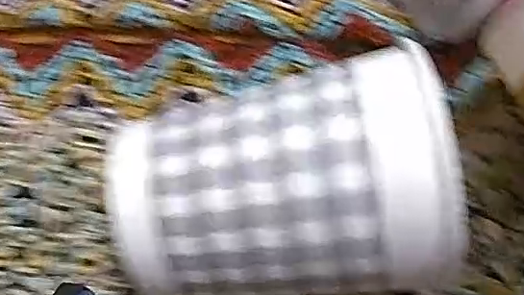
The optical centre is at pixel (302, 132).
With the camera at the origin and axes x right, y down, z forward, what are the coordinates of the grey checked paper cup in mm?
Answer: [4, 11, 135]
